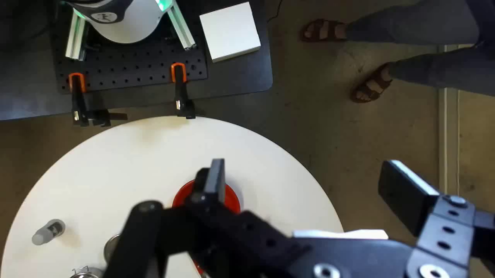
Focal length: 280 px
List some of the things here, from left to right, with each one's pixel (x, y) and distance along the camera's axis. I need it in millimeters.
gray bottle: [54, 228]; 691 mm
black orange clamp: [81, 117]; 557 mm
black perforated metal plate: [110, 65]; 580 mm
black orange clamp: [185, 107]; 568 mm
white box: [230, 32]; 553 mm
brown sandal: [318, 23]; 1388 mm
brown sandal: [373, 95]; 1417 mm

